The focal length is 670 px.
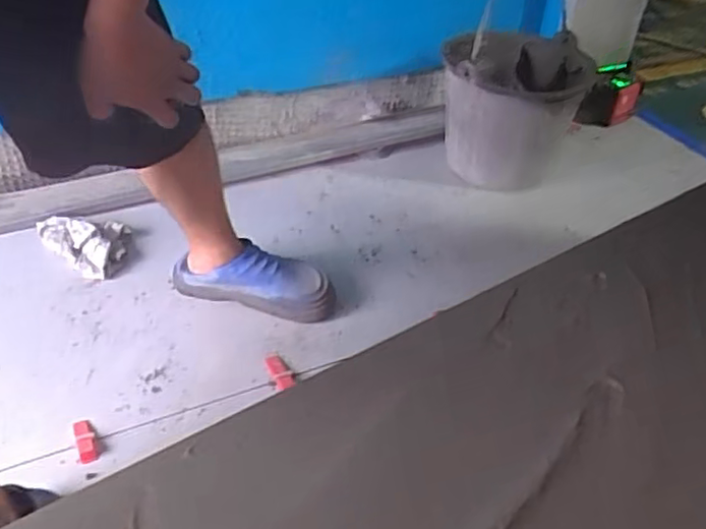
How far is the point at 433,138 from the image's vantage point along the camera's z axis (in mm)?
1489

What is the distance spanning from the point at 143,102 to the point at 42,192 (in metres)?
0.67

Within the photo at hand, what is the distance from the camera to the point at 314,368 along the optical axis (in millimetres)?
982

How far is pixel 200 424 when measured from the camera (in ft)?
3.04

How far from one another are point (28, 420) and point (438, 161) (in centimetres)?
93.3

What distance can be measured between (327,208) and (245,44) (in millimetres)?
369

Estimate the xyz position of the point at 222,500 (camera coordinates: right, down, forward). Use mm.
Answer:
(-109, 196, 561)

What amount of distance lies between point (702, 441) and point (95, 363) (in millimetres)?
815

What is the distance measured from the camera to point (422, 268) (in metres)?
1.20

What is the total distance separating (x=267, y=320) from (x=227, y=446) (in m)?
0.48

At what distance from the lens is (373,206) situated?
52.78 inches

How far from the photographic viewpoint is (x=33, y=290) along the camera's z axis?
111.8 centimetres

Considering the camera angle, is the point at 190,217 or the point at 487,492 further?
the point at 190,217

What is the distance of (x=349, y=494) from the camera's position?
574 millimetres

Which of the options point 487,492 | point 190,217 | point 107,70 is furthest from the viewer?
point 190,217

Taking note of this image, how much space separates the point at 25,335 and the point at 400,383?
675 mm

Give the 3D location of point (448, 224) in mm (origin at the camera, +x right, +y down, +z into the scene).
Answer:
(191, -81, 1351)

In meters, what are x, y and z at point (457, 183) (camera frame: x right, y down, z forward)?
(0.219, -0.170, 1.414)

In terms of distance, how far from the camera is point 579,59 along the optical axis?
4.373 ft

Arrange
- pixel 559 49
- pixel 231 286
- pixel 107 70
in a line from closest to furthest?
pixel 107 70
pixel 231 286
pixel 559 49

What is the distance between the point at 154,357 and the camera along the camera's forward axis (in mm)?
1003

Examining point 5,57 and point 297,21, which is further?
point 297,21

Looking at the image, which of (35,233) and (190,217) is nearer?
(190,217)
